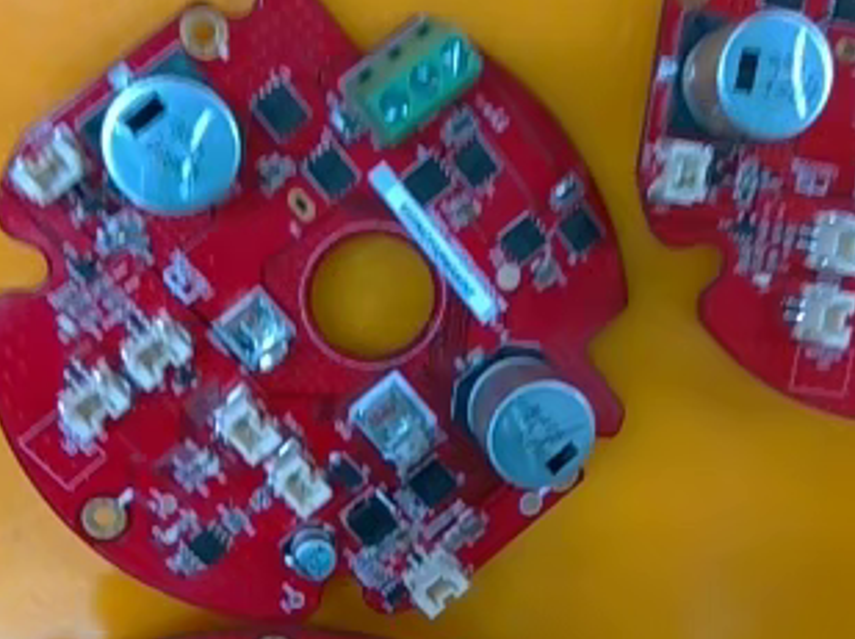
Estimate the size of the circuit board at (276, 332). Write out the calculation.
Physical size ≈ 9.0 cm
Edge pixels: (72, 525), (530, 95)
Size in pixels = √((530 - 72)² + (525 - 95)²) = 628 px
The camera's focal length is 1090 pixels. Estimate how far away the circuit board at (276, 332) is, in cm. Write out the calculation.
Depth = focal length × physical size / size in pixels = 1090 × 9.0 / 628 = 15.6 cm
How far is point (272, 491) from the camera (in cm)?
16.0
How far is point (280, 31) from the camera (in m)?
0.146
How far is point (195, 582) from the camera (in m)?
0.162
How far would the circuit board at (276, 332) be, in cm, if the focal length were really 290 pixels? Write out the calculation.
Depth = focal length × physical size / size in pixels = 290 × 9.0 / 628 = 4.2 cm
